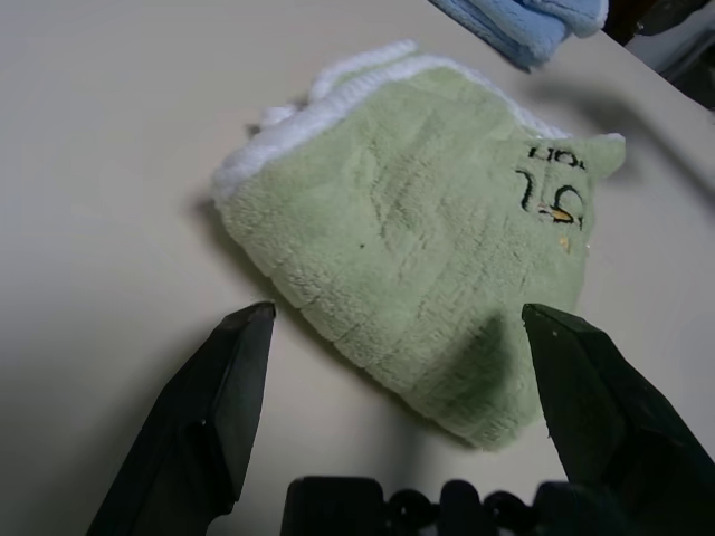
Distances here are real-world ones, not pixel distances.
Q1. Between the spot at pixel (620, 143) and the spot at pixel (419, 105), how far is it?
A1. 9.9 cm

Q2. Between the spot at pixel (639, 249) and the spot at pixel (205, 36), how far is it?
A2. 28.5 cm

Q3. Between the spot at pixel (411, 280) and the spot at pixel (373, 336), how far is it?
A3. 2.1 cm

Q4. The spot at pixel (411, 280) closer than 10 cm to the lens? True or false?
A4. false

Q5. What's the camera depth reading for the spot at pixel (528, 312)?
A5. 11.8 cm

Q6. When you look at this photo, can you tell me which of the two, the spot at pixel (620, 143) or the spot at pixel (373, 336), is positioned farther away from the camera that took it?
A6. the spot at pixel (620, 143)

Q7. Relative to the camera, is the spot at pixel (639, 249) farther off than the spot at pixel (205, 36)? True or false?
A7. true

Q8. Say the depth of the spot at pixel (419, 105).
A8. 17.5 cm

